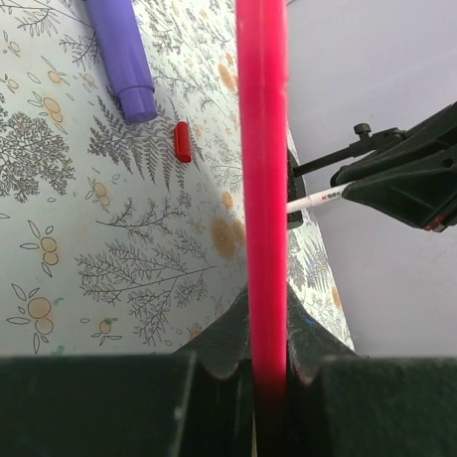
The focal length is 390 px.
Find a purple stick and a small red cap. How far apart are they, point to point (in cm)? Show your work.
Purple stick: pixel (113, 15), depth ~ 29.5 cm
Small red cap: pixel (181, 131), depth ~ 37.1 cm
Offset in the image plane ~ 7.6 cm
Depth offset = 37.1 - 29.5 = 7.6 cm
Distance = sqrt(offset in the image plane**2 + depth offset**2) = sqrt(7.6**2 + 7.6**2) = 10.7 cm
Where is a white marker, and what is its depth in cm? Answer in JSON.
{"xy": [332, 194], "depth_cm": 31.8}
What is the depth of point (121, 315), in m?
0.25
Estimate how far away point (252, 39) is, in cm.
5.1
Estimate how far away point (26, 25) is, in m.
0.25
